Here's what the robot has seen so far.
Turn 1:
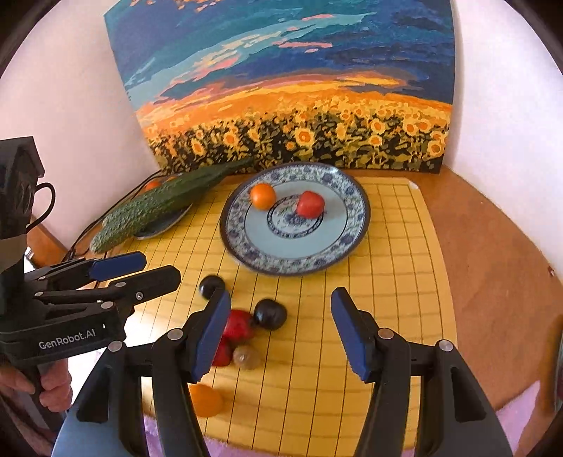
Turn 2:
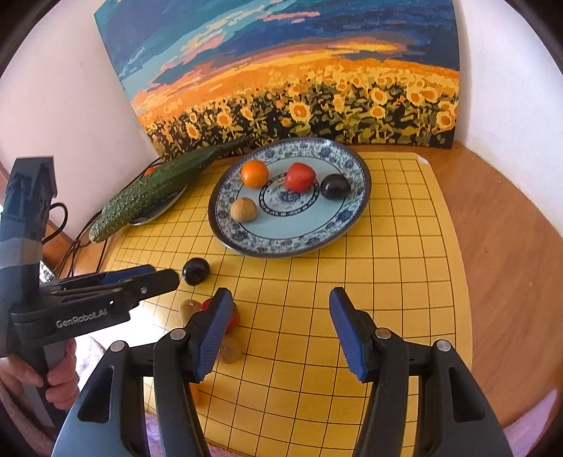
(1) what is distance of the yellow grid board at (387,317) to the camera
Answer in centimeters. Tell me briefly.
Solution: From the viewpoint of this photo, the yellow grid board at (387,317) is 14.1 cm away.
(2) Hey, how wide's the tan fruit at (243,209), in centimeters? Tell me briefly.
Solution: The tan fruit at (243,209) measures 2.8 cm across.
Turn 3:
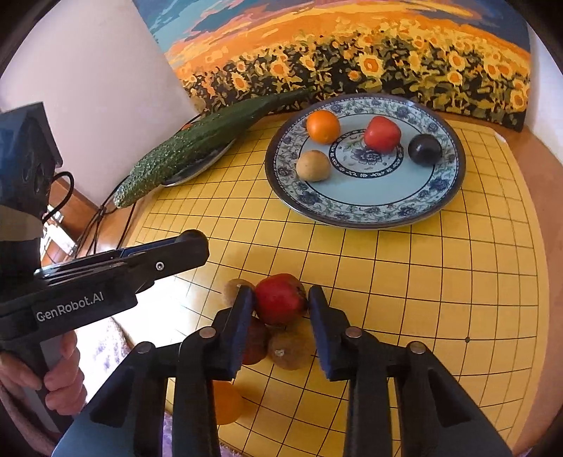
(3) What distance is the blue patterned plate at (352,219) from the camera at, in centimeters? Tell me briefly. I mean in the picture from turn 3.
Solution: The camera sees the blue patterned plate at (352,219) at a depth of 13.6 cm.
